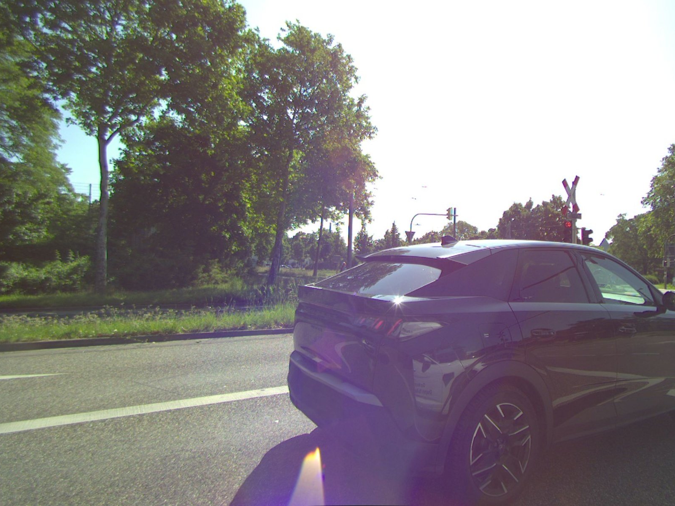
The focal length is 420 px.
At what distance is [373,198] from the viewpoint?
3864 centimetres

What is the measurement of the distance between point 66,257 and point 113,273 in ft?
7.54

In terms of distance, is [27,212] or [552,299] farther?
[27,212]

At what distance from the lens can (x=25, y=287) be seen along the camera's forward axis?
1686cm

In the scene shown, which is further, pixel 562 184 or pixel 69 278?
pixel 69 278

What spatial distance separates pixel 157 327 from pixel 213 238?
73.9 ft

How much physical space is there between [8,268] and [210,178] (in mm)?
14289

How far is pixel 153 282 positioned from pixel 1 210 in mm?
6226

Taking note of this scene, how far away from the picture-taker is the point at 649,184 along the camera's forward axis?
52.4 meters

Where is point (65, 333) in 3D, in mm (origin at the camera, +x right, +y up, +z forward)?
(-4449, -1274, 7103)

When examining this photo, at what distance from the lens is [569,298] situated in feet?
9.60

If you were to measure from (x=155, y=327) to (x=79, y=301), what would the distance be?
28.0 feet

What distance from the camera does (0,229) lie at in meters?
16.3

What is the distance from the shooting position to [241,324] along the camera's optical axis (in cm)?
826

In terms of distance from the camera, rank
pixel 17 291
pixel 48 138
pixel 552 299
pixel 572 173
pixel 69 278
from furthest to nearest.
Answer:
pixel 48 138 → pixel 69 278 → pixel 17 291 → pixel 572 173 → pixel 552 299

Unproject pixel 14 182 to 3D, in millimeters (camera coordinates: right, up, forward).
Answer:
(-13559, 2854, 18378)

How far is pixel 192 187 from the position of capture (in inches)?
1012

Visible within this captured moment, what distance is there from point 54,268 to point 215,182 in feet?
39.2

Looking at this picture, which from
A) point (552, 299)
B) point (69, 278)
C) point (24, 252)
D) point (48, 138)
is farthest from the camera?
point (48, 138)

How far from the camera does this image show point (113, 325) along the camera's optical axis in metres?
7.40

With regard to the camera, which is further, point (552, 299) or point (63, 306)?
point (63, 306)

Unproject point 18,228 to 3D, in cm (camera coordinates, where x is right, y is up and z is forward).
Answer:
(-1233, 90, 1694)

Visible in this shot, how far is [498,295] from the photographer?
3.61m
